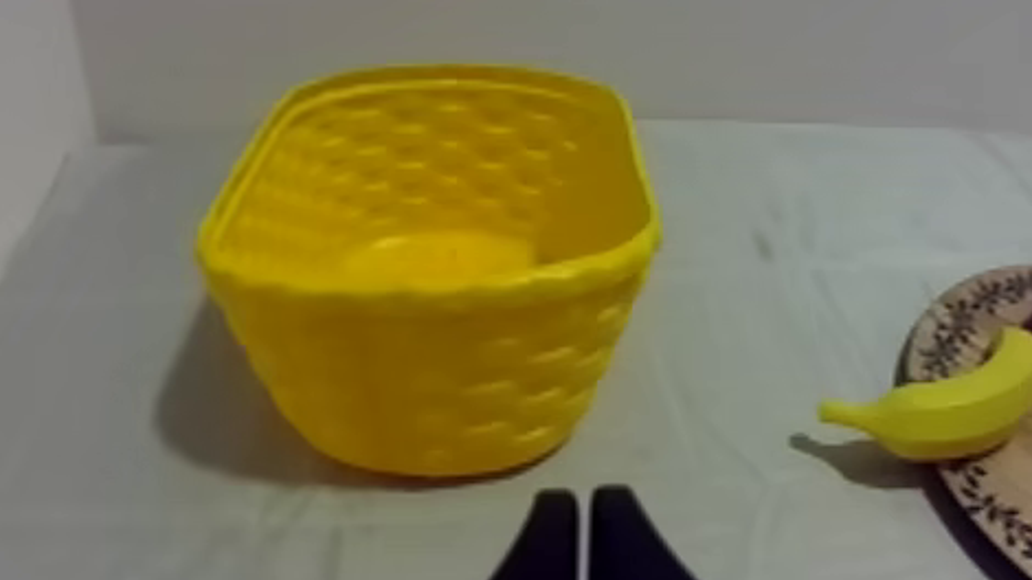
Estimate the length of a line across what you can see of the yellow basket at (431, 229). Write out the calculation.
Actual size ≈ 17.1 cm
Edges: (205, 271), (644, 271)
Size in the image = 644 - 205 = 439 px
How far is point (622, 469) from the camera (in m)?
0.39
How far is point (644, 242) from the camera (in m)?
0.33
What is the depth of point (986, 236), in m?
0.57
